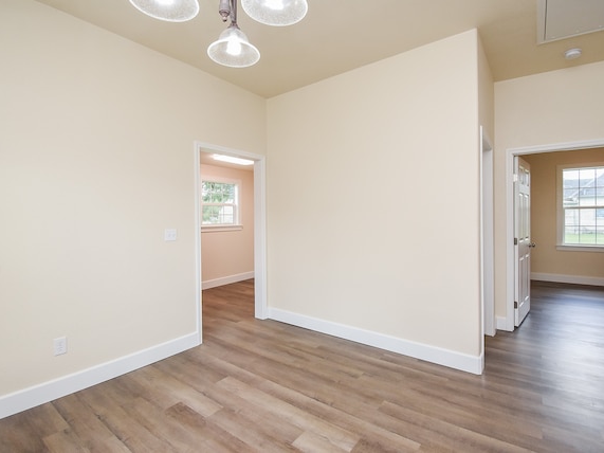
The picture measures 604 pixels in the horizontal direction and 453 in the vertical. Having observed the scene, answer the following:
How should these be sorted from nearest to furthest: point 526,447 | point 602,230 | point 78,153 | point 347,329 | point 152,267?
point 526,447 < point 78,153 < point 152,267 < point 347,329 < point 602,230

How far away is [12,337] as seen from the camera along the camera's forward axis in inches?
81.7

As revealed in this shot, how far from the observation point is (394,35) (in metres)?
2.68

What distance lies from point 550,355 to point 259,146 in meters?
3.84

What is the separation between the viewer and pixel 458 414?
2102 mm

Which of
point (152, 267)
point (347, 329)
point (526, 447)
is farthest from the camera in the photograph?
point (347, 329)

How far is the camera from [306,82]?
3.59m

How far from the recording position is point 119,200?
262 centimetres

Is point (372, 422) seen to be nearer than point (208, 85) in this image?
Yes

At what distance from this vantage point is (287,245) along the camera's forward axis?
395 cm

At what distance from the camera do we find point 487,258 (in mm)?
3432

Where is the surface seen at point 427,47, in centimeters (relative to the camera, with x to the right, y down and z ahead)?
(115, -164, 284)

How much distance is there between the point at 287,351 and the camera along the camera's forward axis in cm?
309

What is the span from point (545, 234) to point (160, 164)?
23.6 feet

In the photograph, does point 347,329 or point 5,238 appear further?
point 347,329

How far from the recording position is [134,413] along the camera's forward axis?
2096mm

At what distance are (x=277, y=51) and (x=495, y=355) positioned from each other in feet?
11.7

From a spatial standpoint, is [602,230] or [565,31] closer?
[565,31]

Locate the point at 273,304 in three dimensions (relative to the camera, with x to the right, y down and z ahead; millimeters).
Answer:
(-390, 1044, 4100)

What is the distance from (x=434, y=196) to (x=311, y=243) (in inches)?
58.4

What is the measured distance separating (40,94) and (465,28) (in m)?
3.37

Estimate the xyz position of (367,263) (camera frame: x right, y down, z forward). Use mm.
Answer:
(691, 388, 3274)

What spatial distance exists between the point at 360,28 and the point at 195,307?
3057mm
